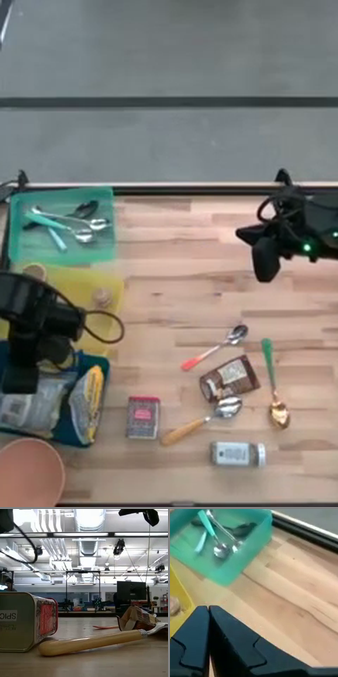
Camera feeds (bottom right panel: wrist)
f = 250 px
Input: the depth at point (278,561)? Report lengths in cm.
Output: 54.0 cm, roughly.
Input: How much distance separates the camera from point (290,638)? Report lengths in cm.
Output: Its depth is about 44.6 cm.
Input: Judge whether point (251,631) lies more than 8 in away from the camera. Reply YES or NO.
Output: NO
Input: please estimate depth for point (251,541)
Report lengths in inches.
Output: 20.5 in from the camera.
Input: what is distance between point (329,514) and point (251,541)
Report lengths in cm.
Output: My estimate is 141.4 cm.
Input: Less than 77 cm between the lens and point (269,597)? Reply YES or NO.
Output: YES
